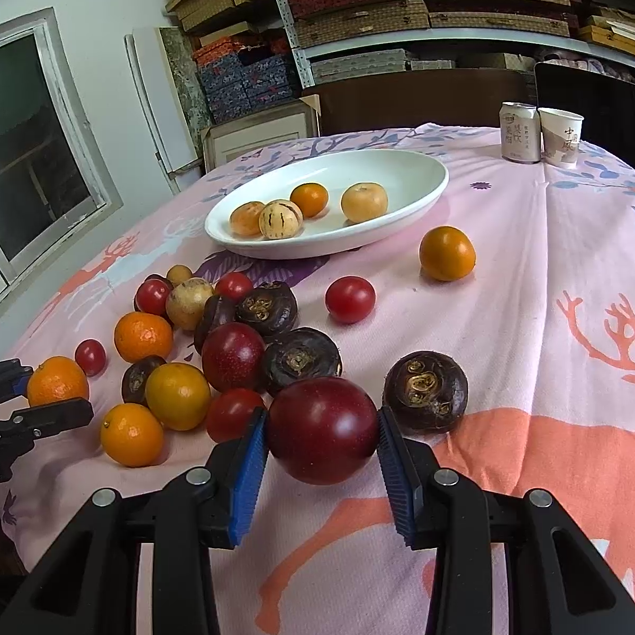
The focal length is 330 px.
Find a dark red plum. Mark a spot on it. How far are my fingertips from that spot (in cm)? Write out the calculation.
Where the fingertips would meet: at (327, 423), depth: about 12.9 cm
Dark red plum: at (321, 428), depth: about 9.8 cm
Forward = object depth - fingertip depth = 9.8 - 12.9 = -3.1 cm
Right of the fingertips: about -0.2 cm
Down from the fingertips: about -0.7 cm
Distance = sqrt(forward^2 + right^2 + down^2) = sqrt((-3.1)^2 + (-0.2)^2 + (-0.7)^2) = 3.2 cm
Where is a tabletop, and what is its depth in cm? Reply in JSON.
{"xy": [585, 300], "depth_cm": 16.1}
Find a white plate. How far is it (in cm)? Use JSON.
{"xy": [407, 219], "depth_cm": 23.5}
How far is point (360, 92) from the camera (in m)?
1.02
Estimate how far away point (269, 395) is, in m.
0.17
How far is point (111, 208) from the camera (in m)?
1.15
